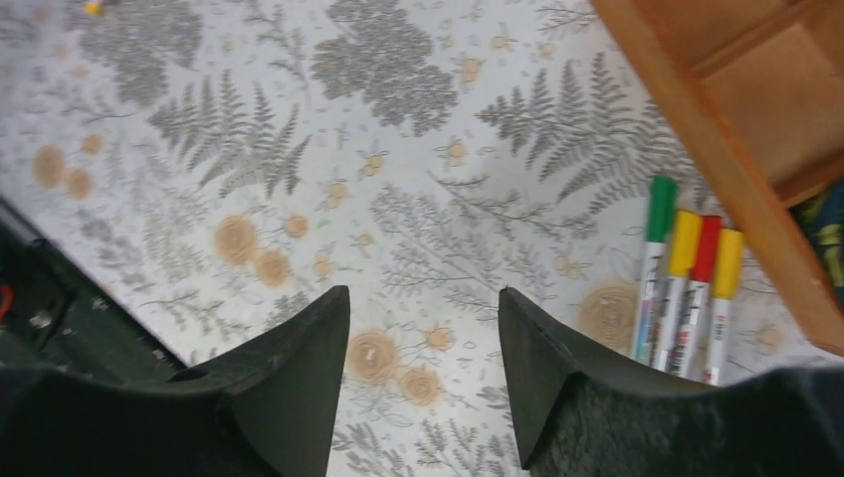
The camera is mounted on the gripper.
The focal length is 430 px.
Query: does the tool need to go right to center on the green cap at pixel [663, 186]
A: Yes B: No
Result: A
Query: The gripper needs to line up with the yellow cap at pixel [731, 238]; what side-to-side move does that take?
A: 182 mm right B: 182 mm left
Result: A
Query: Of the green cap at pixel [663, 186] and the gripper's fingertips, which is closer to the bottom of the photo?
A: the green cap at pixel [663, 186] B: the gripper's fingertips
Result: B
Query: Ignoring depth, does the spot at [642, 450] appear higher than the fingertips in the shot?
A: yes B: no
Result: B
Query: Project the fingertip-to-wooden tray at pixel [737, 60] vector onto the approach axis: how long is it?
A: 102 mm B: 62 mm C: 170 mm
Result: C
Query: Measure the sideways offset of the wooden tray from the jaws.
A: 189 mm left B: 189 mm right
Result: B
